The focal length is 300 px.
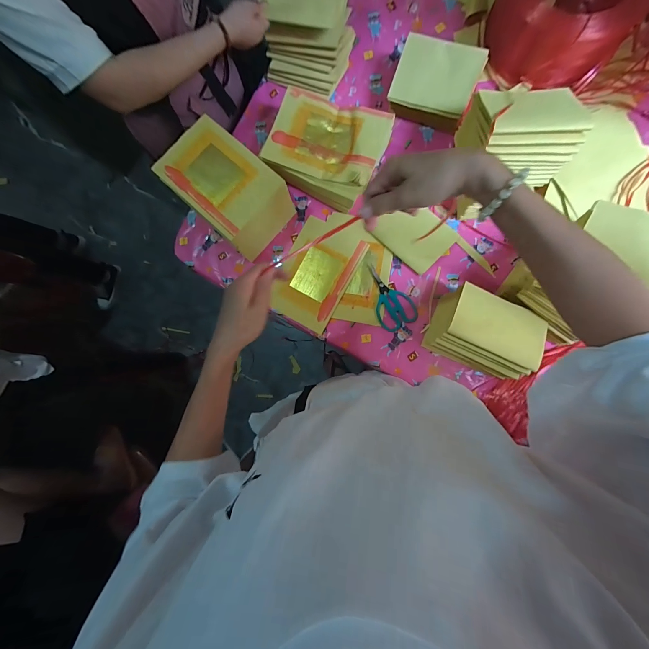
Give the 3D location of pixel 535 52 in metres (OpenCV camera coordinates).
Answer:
(0.425, -0.548, 0.603)

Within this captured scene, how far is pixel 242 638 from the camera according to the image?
0.159 m

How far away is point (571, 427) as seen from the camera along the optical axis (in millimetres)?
276

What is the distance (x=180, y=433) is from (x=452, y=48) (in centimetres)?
82.7

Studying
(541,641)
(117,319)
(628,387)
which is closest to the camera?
(541,641)

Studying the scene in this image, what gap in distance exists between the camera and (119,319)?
1.457 m

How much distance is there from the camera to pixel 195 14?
578 mm

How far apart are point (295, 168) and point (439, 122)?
33.5 cm

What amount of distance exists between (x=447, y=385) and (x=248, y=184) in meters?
0.521

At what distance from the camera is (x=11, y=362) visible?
739 mm

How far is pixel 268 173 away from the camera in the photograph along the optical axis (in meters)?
0.592

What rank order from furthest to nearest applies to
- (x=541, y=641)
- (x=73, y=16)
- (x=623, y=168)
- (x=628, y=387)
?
(x=623, y=168), (x=73, y=16), (x=628, y=387), (x=541, y=641)

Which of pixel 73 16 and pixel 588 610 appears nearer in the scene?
pixel 588 610

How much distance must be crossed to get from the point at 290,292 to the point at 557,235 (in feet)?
1.674

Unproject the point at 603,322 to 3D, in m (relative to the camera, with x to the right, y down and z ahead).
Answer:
(0.253, -0.002, 0.271)

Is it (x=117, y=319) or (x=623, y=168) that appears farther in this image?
(x=117, y=319)

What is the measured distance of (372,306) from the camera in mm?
670

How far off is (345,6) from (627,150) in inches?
24.65

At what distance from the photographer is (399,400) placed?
402mm

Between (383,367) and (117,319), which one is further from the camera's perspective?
(117,319)

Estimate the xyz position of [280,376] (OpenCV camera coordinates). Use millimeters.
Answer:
(-211, 252, 1445)

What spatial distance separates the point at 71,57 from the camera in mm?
470

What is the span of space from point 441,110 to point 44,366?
115.0 cm
